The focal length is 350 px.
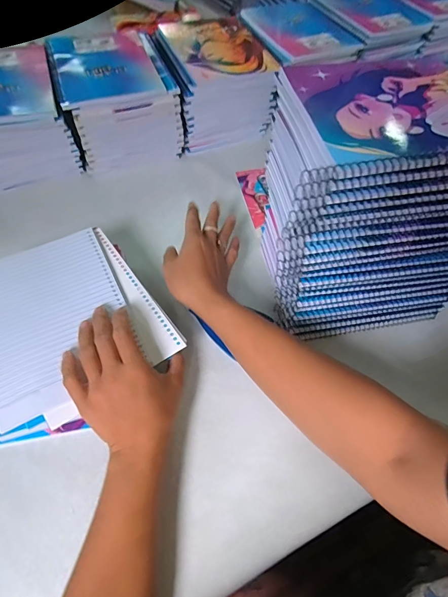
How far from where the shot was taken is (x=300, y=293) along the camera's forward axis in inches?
14.64

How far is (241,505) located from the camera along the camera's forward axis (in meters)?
0.335

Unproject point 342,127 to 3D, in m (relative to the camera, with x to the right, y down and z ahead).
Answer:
(0.094, -0.135, 0.281)

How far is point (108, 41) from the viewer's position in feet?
1.892

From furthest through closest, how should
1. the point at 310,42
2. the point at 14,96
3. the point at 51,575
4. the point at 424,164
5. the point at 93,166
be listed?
the point at 310,42
the point at 93,166
the point at 14,96
the point at 51,575
the point at 424,164

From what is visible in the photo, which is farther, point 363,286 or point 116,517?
point 363,286

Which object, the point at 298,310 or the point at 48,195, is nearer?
the point at 298,310

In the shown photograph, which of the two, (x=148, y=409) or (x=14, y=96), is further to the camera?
(x=14, y=96)

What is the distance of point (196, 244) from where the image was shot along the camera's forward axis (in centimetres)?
39.2

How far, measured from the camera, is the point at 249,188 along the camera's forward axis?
0.574 meters

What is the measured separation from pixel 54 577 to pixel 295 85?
47.5cm

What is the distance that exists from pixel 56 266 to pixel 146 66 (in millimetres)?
351

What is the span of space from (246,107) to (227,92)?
0.038 metres

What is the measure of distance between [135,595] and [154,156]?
0.559 m

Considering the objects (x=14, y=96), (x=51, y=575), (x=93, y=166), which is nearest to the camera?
(x=51, y=575)

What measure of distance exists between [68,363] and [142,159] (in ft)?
1.242

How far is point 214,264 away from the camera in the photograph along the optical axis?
395 mm

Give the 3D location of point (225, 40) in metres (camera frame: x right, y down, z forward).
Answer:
(0.002, -0.435, 0.597)

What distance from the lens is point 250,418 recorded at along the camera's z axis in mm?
381

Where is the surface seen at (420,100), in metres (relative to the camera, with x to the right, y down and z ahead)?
(0.168, -0.169, 0.302)

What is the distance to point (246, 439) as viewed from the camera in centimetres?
37.0

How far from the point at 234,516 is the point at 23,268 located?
34.8cm

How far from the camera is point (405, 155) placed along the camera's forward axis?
260 millimetres
